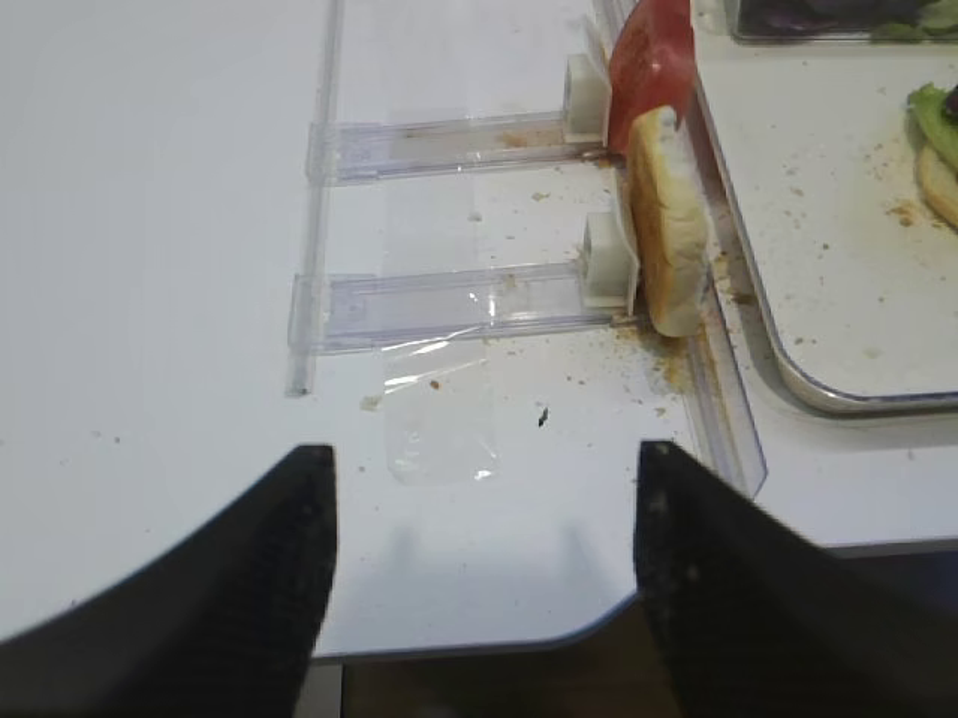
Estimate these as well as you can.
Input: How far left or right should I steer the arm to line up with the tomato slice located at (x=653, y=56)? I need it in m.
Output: right: 0.077
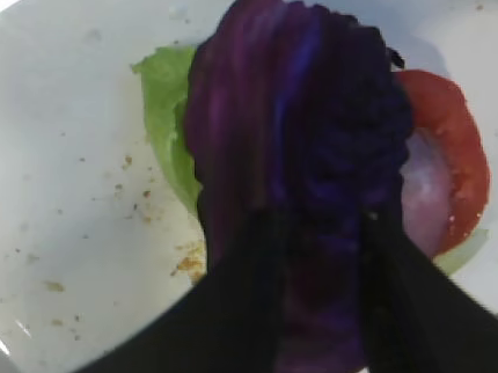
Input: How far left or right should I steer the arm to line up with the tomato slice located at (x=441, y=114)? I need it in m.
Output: right: 0.035
